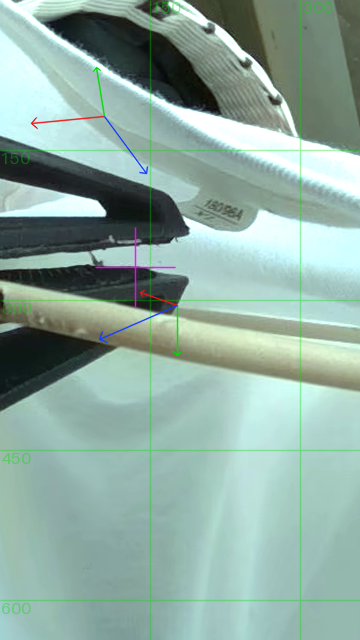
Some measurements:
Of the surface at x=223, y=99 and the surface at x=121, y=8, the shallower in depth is the surface at x=121, y=8.
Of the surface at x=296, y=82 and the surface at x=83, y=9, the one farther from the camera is the surface at x=296, y=82.
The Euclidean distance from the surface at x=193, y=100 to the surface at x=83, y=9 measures fourteen centimetres.
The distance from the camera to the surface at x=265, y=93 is fifty-five centimetres.
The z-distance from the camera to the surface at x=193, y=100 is fifty-nine centimetres.
